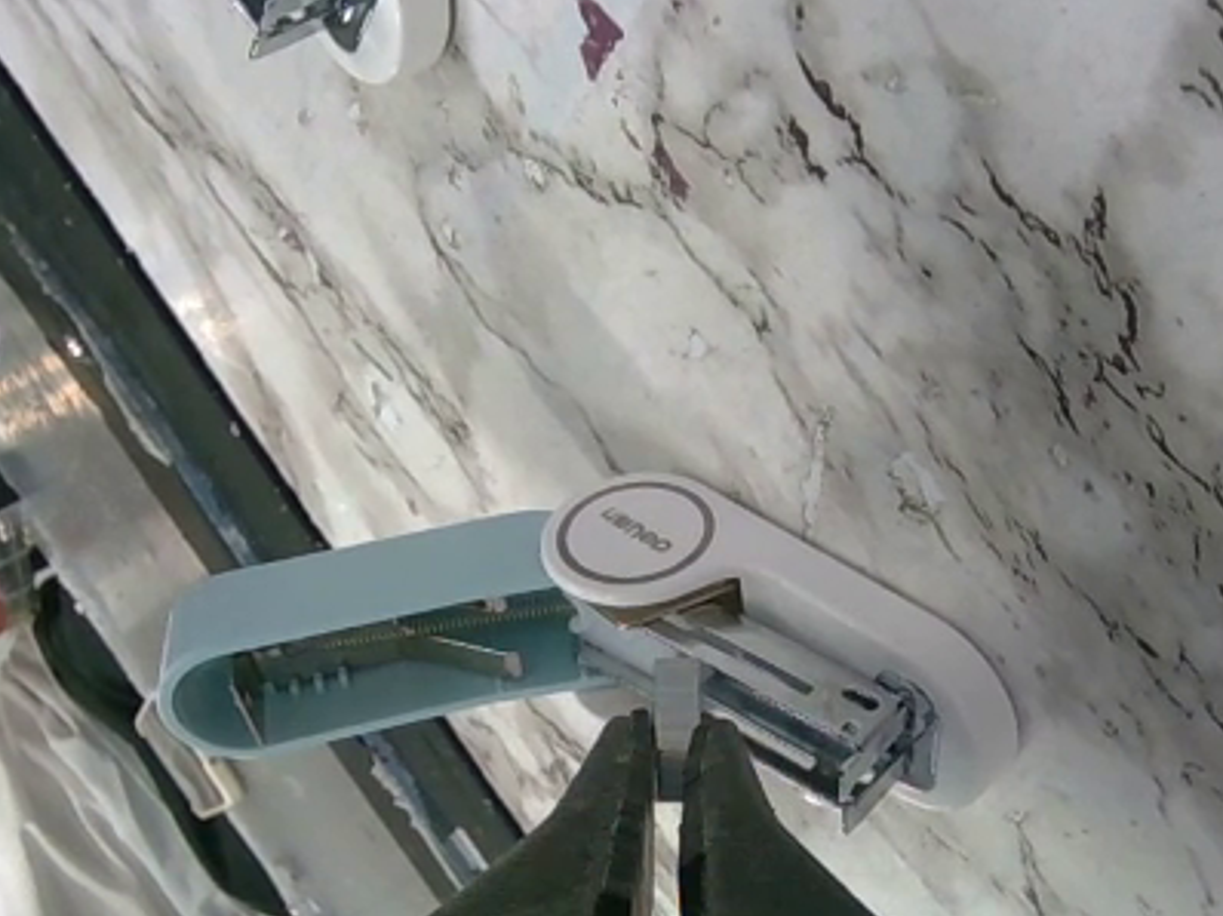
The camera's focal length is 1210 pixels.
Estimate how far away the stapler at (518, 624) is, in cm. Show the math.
True size ≈ 10.5 cm
Edges: (199, 588), (999, 680)
Size in pixels = √((999 - 199)² + (680 - 588)²) = 805 px
Depth = focal length · true size / size in pixels = 1210 · 10.5 / 805 = 15.8 cm
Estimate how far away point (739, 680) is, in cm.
15.5
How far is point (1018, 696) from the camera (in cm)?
14.4
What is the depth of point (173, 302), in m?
0.305
